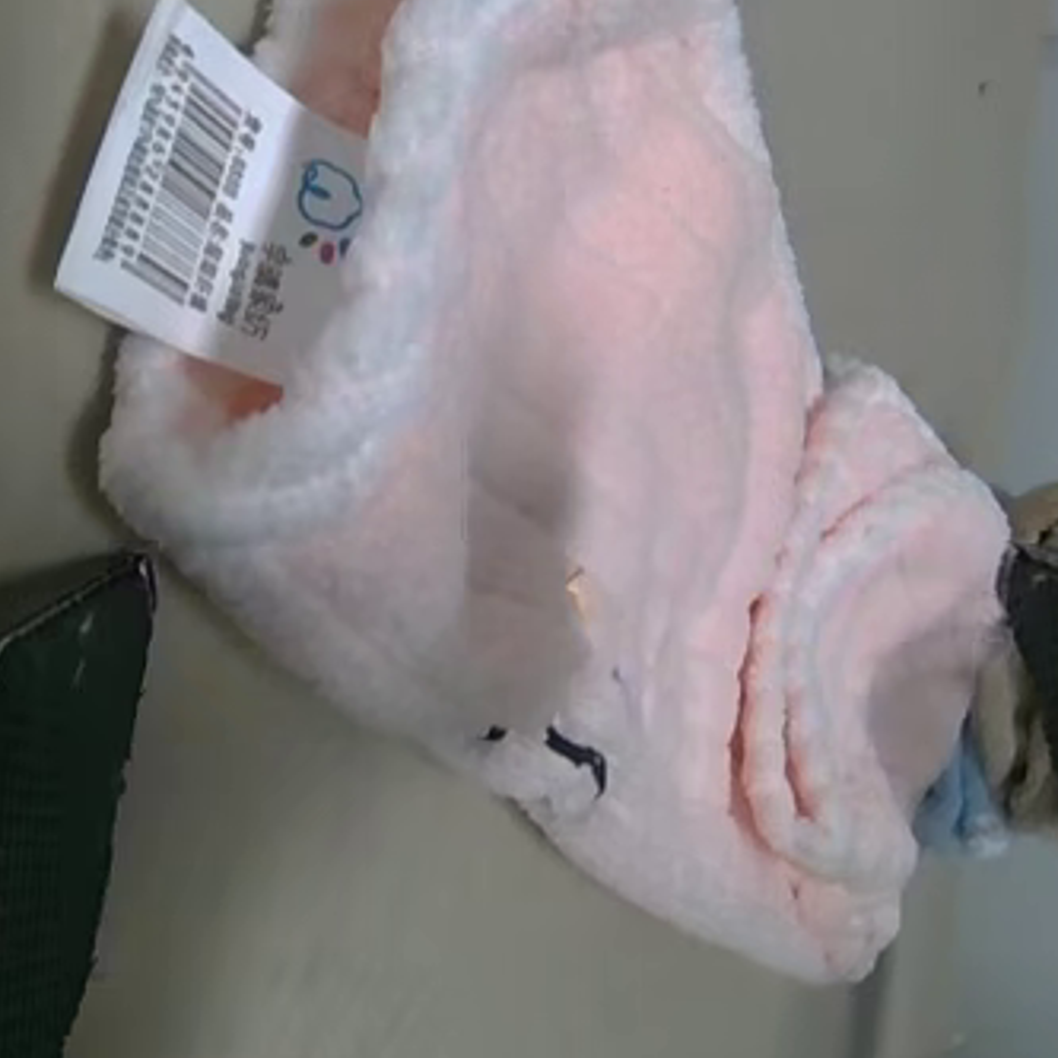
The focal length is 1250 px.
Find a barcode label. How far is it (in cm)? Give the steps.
Position in the image: (214, 204)
Endpoints: (171, 345), (272, 81)
Apparent span = sqrt((272 - 171)^2 + (345 - 81)^2) = 283 px
Physical span: about 2.2 cm
Distance from the camera = focal length * physical span / apparent span = 1250 * 2.2 / 283 = 9.7 cm
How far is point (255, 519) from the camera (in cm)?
9.2
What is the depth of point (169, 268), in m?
0.093
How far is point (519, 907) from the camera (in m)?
0.168
